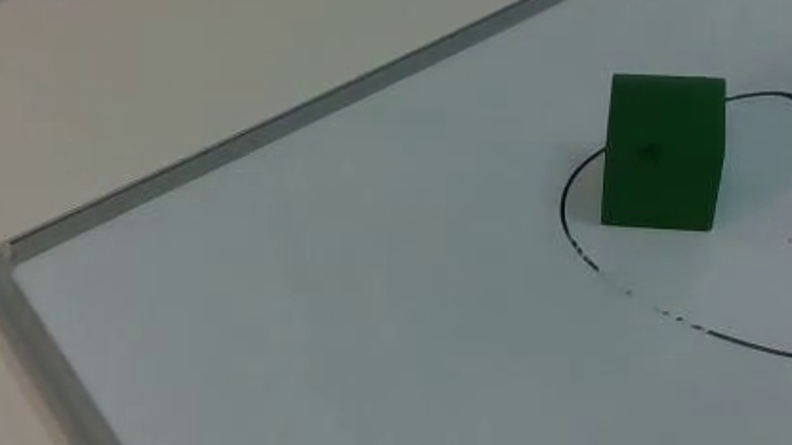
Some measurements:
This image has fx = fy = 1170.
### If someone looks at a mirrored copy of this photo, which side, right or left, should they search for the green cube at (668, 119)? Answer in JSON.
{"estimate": "left"}

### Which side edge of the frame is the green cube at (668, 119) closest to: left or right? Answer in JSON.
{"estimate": "right"}

